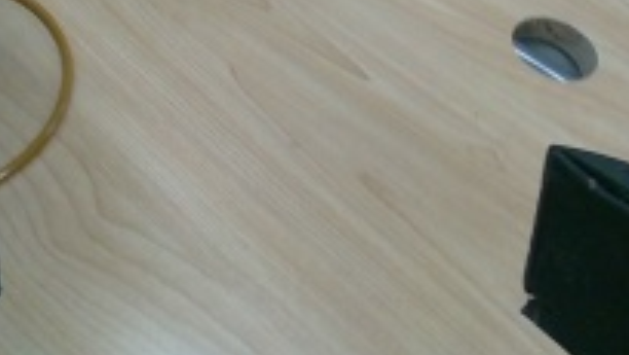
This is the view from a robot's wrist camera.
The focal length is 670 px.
Determine whether pixel (343, 233) is positioned at a distance of less than 72 cm from the camera.
A. No
B. Yes
Answer: B. Yes
Need to know the nearer one: pixel (590, 87) or pixel (396, 186).
A. pixel (590, 87)
B. pixel (396, 186)
Answer: B. pixel (396, 186)
From the camera's viewpoint, is pixel (112, 13) closer in than pixel (205, 214)?
A. Yes
B. No
Answer: B. No
